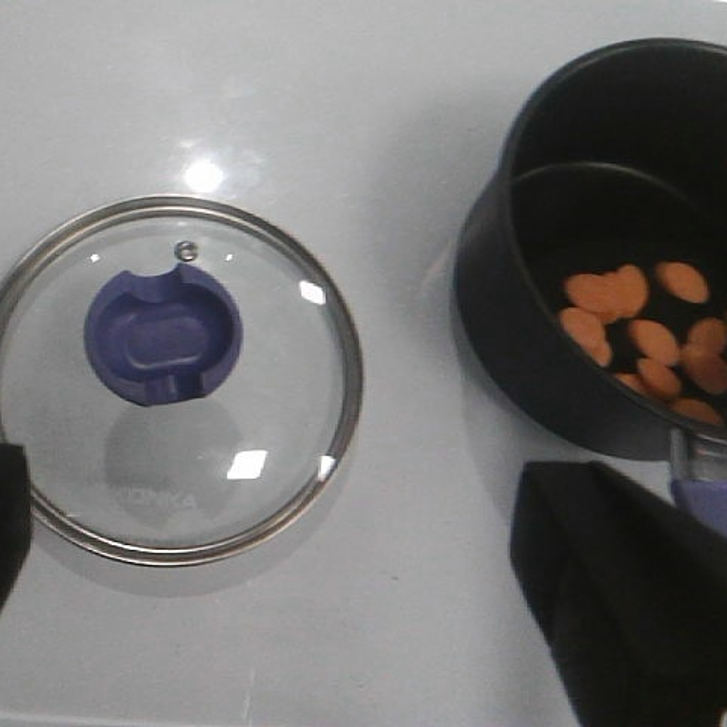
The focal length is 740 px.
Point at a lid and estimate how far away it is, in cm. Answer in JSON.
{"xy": [167, 355], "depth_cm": 29.7}
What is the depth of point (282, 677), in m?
0.306
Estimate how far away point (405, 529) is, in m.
0.329
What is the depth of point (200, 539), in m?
0.321
